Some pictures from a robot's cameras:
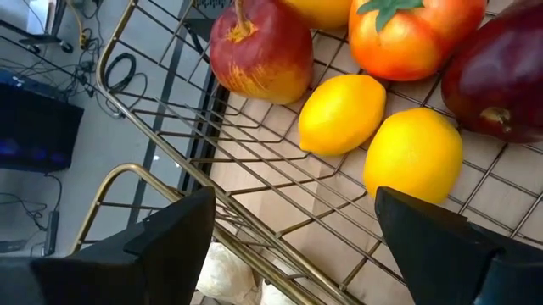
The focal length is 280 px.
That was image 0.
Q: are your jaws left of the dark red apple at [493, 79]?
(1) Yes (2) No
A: 1
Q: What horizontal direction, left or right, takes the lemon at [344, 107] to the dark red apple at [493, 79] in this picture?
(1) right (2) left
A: 1
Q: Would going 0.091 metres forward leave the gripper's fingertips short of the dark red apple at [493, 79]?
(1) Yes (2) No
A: 2
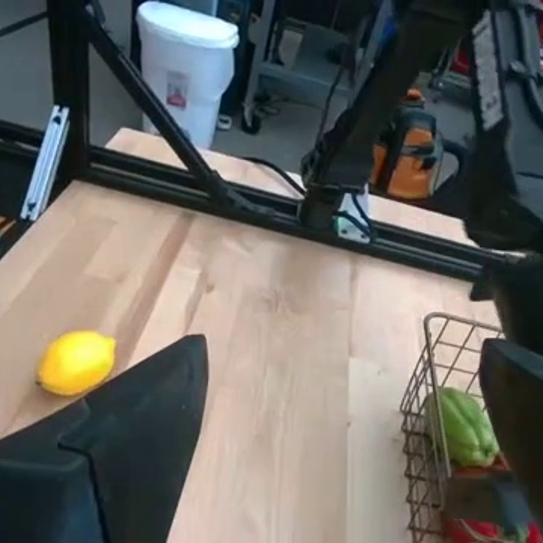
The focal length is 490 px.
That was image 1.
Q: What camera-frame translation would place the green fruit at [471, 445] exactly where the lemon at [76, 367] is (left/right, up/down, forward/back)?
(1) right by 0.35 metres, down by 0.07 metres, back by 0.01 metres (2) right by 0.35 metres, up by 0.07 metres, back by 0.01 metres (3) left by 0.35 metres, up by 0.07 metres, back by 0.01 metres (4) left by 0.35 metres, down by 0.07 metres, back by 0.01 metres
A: 3
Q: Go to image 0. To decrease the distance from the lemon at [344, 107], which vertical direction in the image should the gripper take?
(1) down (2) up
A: 2
